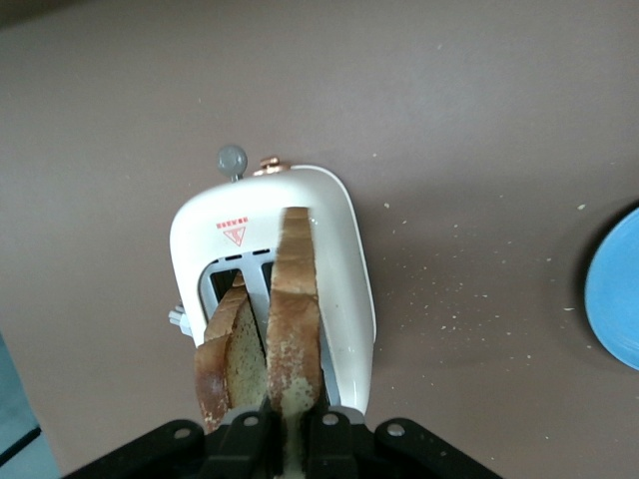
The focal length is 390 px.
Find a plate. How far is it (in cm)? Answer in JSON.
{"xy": [613, 273], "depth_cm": 39.0}
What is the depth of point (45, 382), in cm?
54.0
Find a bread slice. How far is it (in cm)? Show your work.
Position in the image: (294, 369)
Edges: (267, 342), (319, 341)
Apparent span = sqrt((319 - 267)**2 + (342 - 341)**2) = 52 px
Physical span ~ 1.7 cm
Depth = focal length * physical span / apparent span = 390 * 1.7 / 52 = 12.8 cm
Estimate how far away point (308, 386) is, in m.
0.124
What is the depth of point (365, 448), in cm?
11.0
